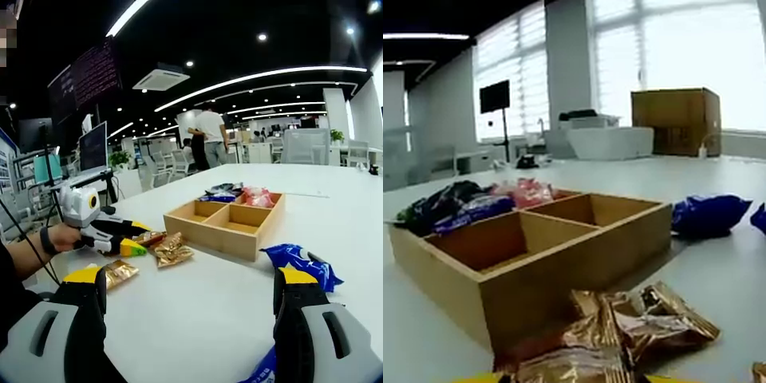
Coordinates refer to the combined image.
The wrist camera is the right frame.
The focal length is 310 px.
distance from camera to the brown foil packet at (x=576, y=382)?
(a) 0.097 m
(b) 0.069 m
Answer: a
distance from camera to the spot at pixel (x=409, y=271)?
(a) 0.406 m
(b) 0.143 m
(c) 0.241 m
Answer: c
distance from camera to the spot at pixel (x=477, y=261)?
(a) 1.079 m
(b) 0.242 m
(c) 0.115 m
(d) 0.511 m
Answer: b
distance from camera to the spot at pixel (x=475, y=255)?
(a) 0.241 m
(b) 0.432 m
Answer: a
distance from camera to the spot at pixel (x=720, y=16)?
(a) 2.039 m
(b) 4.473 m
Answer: a
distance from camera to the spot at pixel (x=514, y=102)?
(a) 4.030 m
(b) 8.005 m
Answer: a
